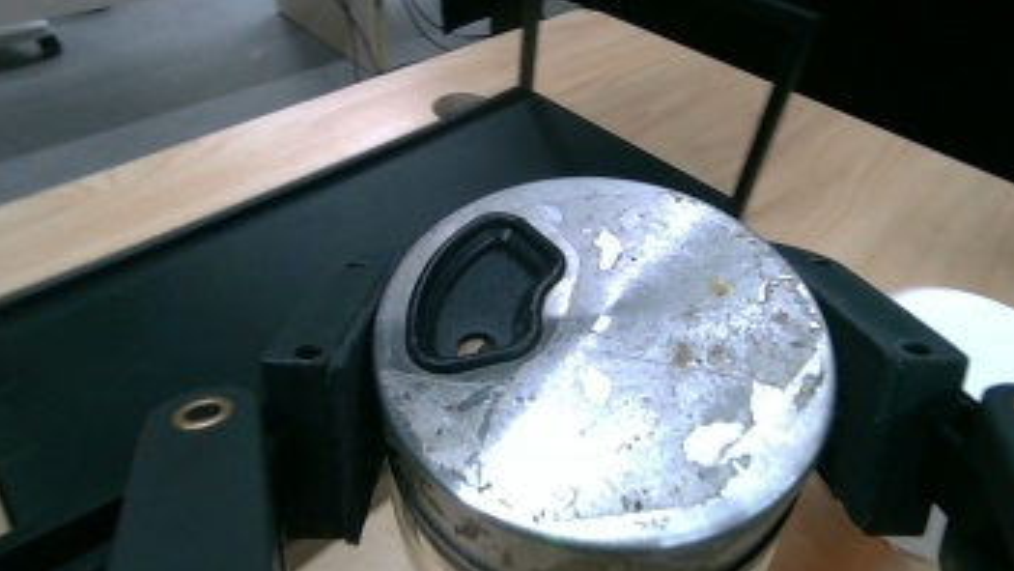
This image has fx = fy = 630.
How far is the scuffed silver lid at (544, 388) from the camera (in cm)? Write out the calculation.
Actual size ~ 5.3 cm
Opposite edges: (378, 388), (835, 388)
Size in pixels = 835 - 378 = 457 px
Distance = focal length * actual size / size in pixels = 630 * 5.3 / 457 = 7.3 cm
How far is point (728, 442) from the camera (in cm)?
6.8
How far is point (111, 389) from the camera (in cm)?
31.6
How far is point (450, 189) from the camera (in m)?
0.460
